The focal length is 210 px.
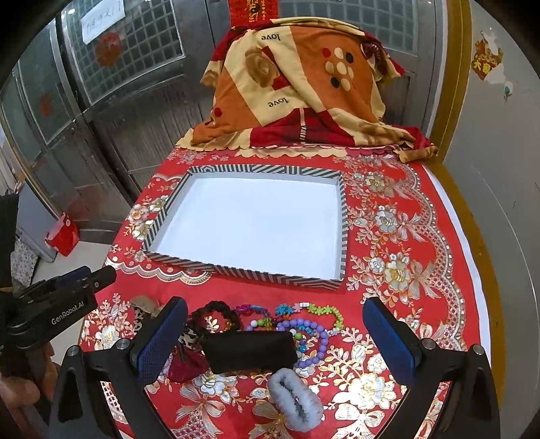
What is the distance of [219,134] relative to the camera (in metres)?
0.540

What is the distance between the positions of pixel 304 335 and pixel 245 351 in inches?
3.33

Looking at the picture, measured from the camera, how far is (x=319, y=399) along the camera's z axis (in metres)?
0.181

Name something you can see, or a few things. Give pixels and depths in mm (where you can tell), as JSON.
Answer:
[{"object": "black scrunchie", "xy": [216, 315], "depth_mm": 276}, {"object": "red box", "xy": [64, 234]}, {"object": "grey fluffy scrunchie", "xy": [295, 395], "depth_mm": 175}]

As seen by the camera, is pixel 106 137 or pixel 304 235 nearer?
pixel 304 235

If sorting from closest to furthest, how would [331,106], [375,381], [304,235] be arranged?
1. [375,381]
2. [304,235]
3. [331,106]

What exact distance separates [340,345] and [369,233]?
193 mm

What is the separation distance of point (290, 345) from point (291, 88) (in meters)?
0.617

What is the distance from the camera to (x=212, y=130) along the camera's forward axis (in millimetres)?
553

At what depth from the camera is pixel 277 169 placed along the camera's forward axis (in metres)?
0.402

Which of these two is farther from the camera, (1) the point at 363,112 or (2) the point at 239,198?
(1) the point at 363,112

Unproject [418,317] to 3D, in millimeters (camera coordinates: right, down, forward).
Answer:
(215, 115, 236)

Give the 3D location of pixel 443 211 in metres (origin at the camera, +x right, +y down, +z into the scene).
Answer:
(0.375, -0.061, 0.340)

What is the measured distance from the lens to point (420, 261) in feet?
0.941

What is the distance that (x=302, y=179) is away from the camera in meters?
0.410

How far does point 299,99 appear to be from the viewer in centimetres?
49.6

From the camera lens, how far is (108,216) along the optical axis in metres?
1.329

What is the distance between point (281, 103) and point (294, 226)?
39.9 centimetres
